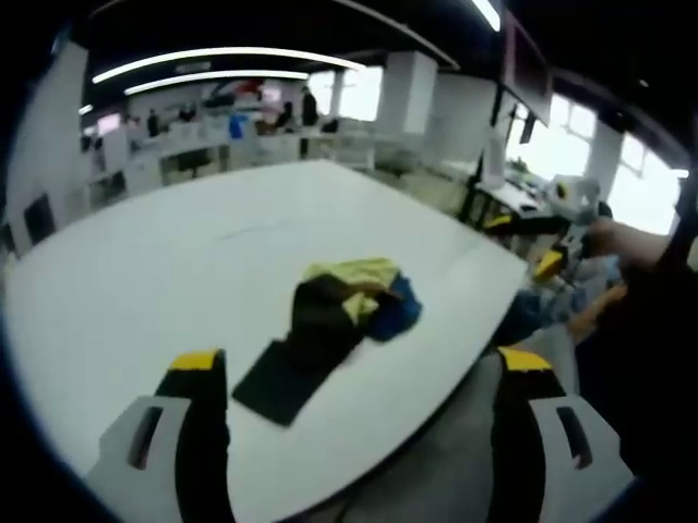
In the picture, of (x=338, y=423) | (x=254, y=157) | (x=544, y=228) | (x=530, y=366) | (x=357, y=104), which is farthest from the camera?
(x=357, y=104)

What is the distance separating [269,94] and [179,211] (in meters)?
5.070

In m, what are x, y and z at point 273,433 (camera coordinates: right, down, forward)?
(-0.103, 0.216, 0.204)

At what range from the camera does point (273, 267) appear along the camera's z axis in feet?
1.503

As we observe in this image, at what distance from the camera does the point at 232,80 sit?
4073mm

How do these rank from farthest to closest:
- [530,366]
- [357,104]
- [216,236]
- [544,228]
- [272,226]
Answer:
[357,104], [272,226], [216,236], [544,228], [530,366]

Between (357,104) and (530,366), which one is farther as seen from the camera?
(357,104)

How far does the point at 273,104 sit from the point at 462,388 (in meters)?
5.702

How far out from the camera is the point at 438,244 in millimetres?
641

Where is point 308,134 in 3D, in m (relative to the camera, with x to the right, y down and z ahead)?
(-0.597, -1.421, 2.456)

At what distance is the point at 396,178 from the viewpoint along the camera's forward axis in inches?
142.82

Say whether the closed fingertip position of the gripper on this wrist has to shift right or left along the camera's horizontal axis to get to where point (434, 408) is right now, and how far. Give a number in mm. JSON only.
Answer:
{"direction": "right", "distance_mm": 109}

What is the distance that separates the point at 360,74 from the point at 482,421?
6.339m

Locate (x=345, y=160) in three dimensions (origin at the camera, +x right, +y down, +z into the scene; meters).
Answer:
(-0.145, -1.027, 2.408)

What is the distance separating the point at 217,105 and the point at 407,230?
6.491 meters

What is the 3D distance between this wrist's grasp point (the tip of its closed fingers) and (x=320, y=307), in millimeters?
204

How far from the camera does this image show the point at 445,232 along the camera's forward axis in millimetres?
715

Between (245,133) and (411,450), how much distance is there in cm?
240.2

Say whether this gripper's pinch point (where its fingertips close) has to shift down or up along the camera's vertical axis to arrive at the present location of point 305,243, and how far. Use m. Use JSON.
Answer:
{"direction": "up", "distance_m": 0.076}

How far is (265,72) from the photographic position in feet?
14.326

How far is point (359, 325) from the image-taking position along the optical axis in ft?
1.185

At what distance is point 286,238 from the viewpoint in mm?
555

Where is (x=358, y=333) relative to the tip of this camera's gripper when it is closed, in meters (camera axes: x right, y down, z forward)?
(0.002, 0.076, 0.230)

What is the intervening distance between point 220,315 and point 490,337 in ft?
1.612

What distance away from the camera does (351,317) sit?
0.321m

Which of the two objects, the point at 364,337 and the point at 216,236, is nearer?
the point at 364,337

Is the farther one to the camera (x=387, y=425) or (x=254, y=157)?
(x=254, y=157)
